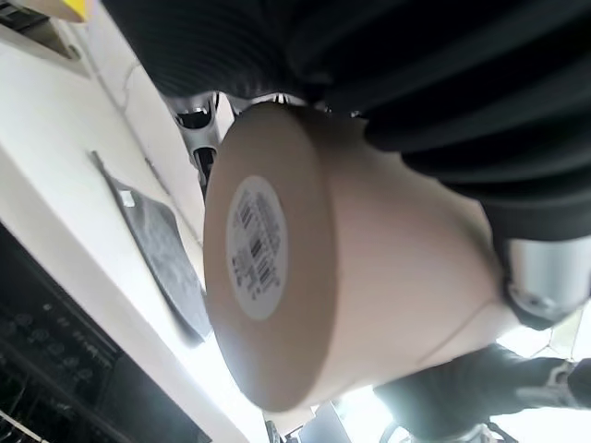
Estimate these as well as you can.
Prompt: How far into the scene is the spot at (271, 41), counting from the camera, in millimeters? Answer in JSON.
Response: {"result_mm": 65}

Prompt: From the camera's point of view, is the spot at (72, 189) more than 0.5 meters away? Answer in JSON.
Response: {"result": false}

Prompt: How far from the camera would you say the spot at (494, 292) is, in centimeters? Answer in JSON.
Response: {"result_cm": 9.1}

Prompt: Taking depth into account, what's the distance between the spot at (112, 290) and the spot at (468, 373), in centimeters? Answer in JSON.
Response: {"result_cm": 32.8}

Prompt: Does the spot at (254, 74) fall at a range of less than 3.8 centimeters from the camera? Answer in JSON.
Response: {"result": false}

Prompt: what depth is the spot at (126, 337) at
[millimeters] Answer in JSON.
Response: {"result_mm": 331}

